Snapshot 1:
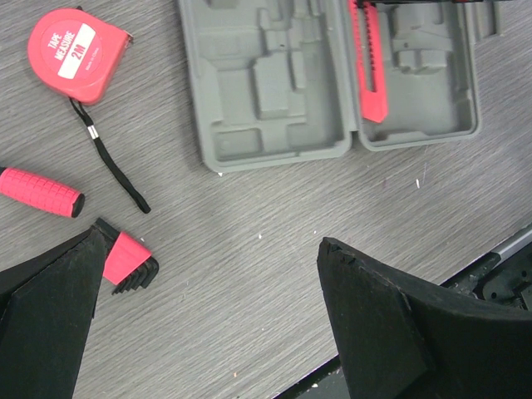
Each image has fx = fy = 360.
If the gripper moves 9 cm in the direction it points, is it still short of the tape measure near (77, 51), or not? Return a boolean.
true
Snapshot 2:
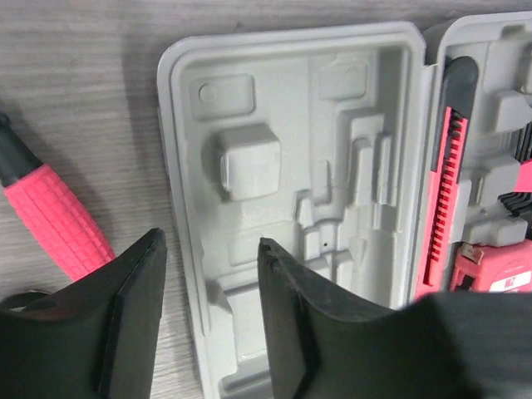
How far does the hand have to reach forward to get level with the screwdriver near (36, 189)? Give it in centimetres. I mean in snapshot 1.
7.9 cm or so.
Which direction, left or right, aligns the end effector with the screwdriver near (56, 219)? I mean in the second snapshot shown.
The answer is left.
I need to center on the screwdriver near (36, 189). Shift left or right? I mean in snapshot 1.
Hmm, left.
